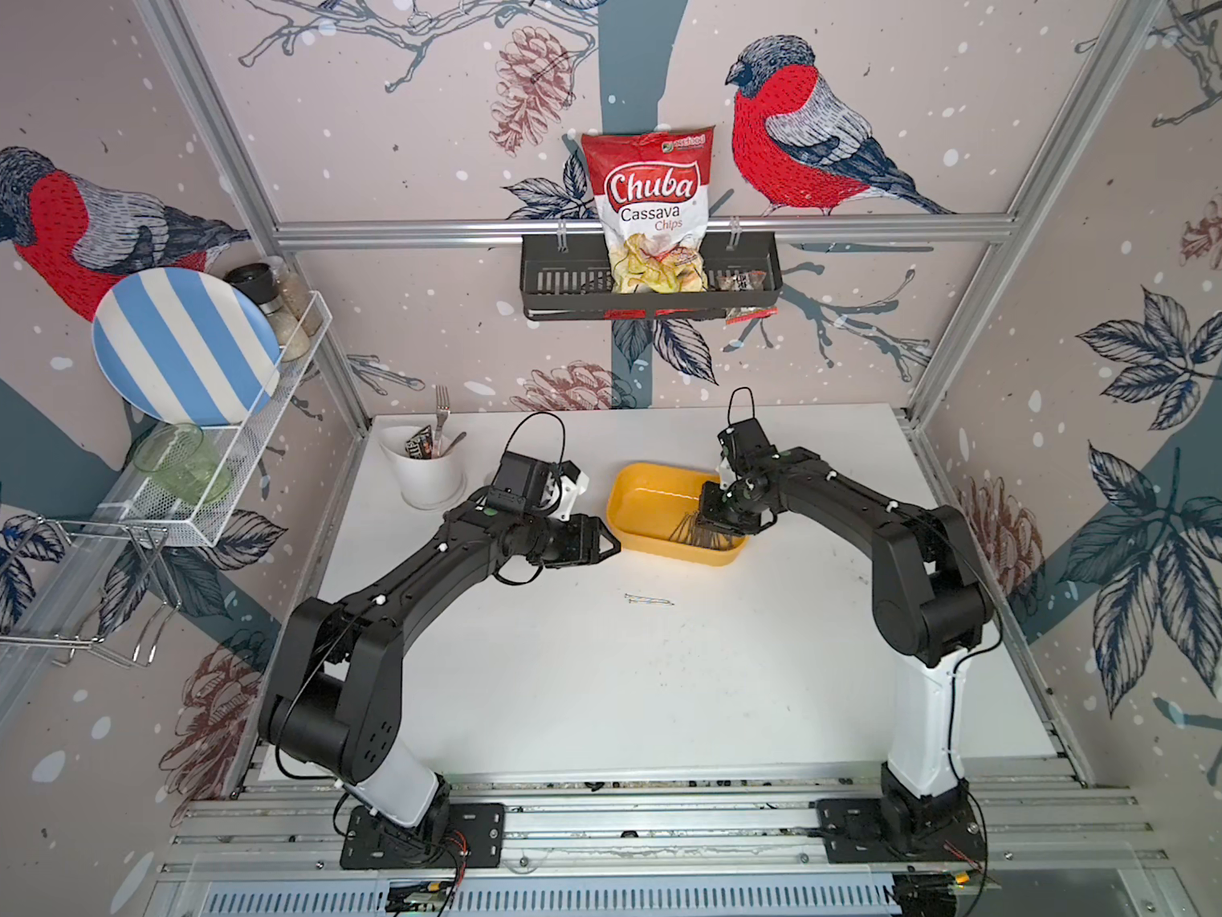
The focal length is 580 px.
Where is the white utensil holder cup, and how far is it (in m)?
(426, 481), 1.019 m
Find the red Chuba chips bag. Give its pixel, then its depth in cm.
(657, 232), 85.2 cm
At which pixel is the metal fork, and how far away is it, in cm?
(440, 394), 107.3 cm
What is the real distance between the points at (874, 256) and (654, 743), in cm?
89.4
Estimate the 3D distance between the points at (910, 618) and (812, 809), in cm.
39.4
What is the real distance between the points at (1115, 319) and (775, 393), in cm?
56.4
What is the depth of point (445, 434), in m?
1.075
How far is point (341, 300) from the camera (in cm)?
107.2
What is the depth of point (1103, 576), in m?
0.817
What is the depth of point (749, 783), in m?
0.815
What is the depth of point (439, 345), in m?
1.154
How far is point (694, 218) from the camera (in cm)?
85.3
